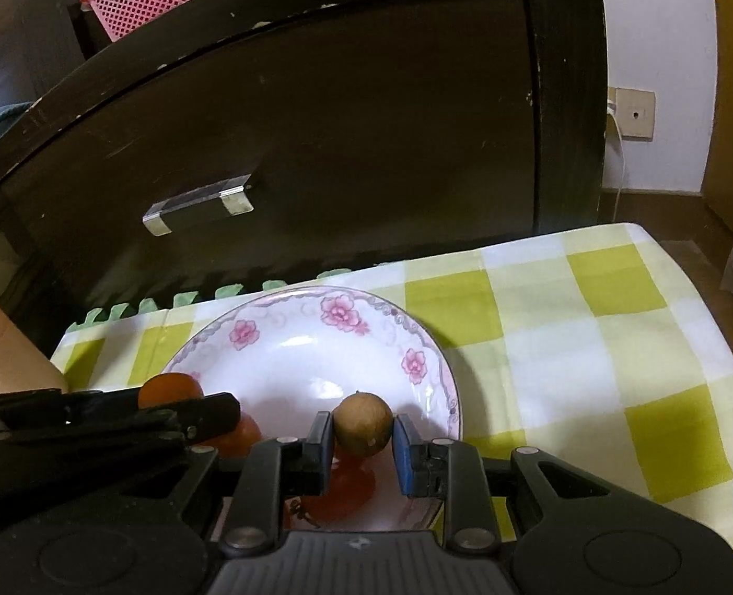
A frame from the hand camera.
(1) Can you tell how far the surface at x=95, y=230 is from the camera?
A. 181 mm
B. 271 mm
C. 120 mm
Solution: B
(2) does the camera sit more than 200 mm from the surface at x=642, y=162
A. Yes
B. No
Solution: A
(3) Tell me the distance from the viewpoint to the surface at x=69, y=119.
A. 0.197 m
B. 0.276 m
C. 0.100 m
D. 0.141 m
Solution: A
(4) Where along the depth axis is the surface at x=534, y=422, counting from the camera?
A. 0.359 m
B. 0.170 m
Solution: B
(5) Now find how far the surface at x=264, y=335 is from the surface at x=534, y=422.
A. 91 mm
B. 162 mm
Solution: B
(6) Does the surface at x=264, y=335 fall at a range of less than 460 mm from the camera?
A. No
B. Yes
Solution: B
